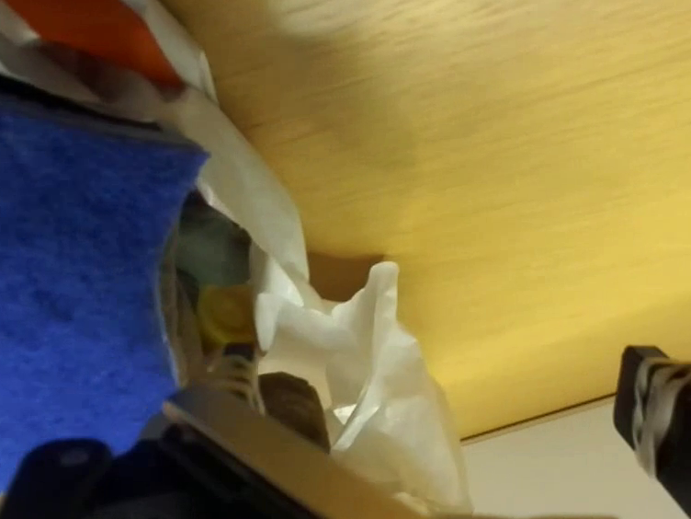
Query: Between pixel (172, 156) and pixel (575, 127), which is at greater depth?
Result: Pixel (575, 127).
Query: How much distance separates the camera from pixel (555, 74)?
Result: About 209 mm.
Query: Does the camera see pixel (571, 461) from a shorter distance than pixel (87, 461)? (Y/N)
Result: N.
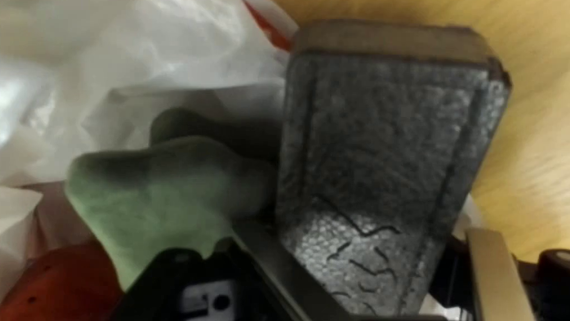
Query: Between pixel (33, 312) and pixel (301, 250), which is at greater depth?
Result: Pixel (33, 312).
Query: How much distance separates the camera from pixel (438, 233)?
Result: About 118 mm.
Query: Does the camera see pixel (333, 279) from a shorter distance than pixel (525, 317)? (Y/N)
Result: N.
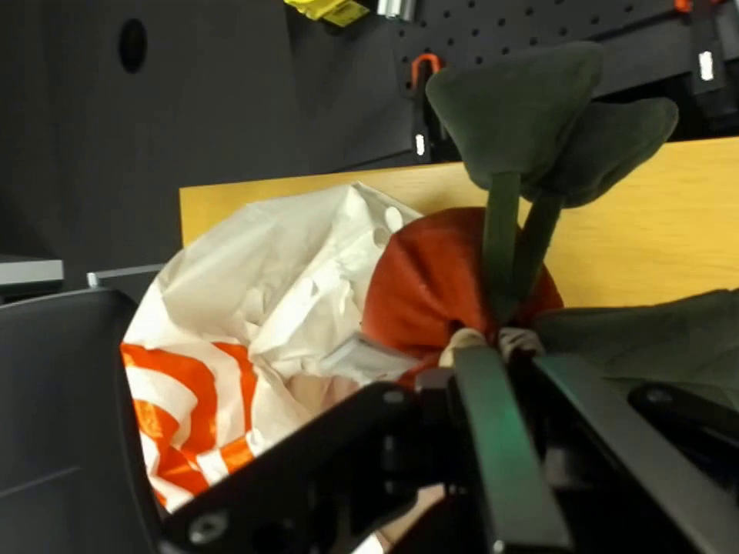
Query: Between pixel (378, 50) and pixel (240, 214), which is at greater depth?
Result: Pixel (378, 50).
Query: How much distance separates the camera from pixel (44, 33)?
Result: About 2316 mm.
Query: Does the camera see pixel (247, 419) from a shorter distance than pixel (499, 421)? (Y/N)
Result: N.
